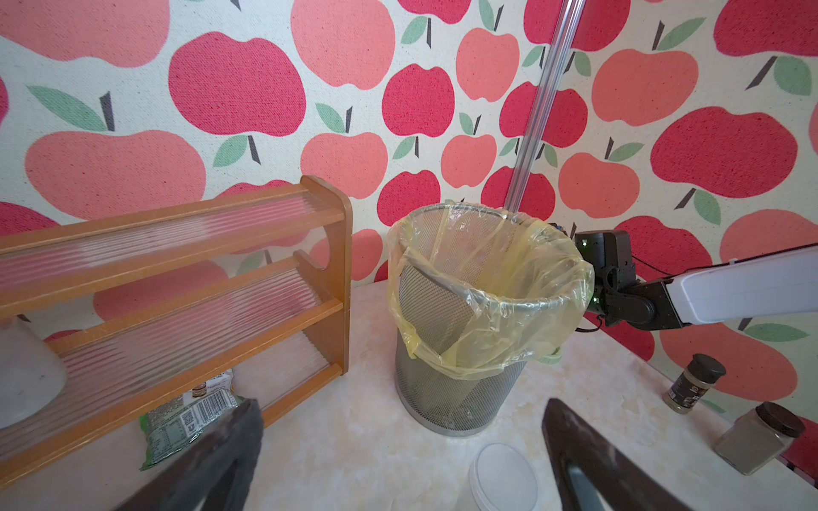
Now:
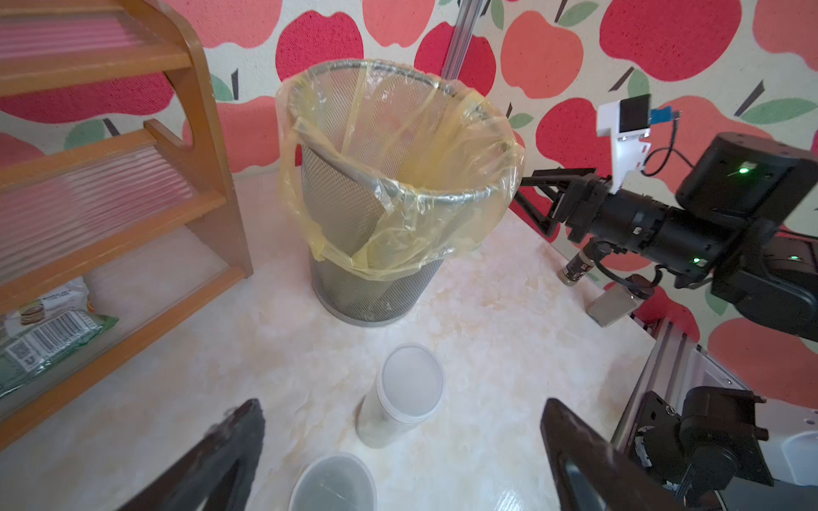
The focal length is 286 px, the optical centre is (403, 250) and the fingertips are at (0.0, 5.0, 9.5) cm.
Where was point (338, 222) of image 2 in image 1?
[429, 325]
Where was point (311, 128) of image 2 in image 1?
[415, 253]
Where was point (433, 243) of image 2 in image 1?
[514, 344]
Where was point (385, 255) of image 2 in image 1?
[472, 354]
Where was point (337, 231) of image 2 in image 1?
[428, 332]
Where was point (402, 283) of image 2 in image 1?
[485, 388]
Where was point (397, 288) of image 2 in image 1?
[479, 393]
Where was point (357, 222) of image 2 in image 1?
[446, 325]
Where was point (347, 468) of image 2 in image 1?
out of view
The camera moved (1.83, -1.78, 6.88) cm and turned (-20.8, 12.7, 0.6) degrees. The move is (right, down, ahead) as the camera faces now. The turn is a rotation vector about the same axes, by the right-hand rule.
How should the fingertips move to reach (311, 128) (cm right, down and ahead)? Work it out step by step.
Same point in image 1: (415, 253)
Lens distortion: small
With the camera's turn undone = (415, 253) rotated by (20.8, -12.7, -0.6) degrees = (348, 144)
Shift in x = 348 - 311 = 37 px
Pixels from centre = 348 - 403 = -55 px
Depth = (focal length × move right - pixels from centre × move ahead) / shift = (286 × 1.83 - (-55) × 6.88) / 37 = (523.38 - (-378.4)) / 37 = 901.78 / 37 = 24.4 cm
Right of the camera ≈ -7.9 cm
Down from the camera ≈ -9.8 cm
Offset = (right, down, depth) - fingertips = (-7.9, -9.8, 24.4) - (0.0, 5.0, 9.5) = (-7.9, -14.8, 14.9) cm
Between the fingers? no
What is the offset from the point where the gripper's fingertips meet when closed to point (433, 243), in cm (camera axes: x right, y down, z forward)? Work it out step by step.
Same point in image 1: (514, 344)
Lens distortion: small
With the camera's turn undone = (514, 344) rotated by (20.8, -12.7, -0.6) degrees = (442, 234)
Shift in x = 442 - 433 = 9 px, too small to triangulate
Depth by eye ≈ 26.0 cm
Right of the camera = (x - centre x) × depth / focal length = (433 - 403) × 26.0 / 286 = 2.7 cm
Down from the camera = (y - centre y) × depth / focal length = (243 - 250) × 26.0 / 286 = -0.6 cm
Offset = (right, down, depth) - fingertips = (2.7, -0.6, 26.0) - (0.0, 5.0, 9.5) = (2.7, -5.6, 16.5) cm
Between the fingers? no
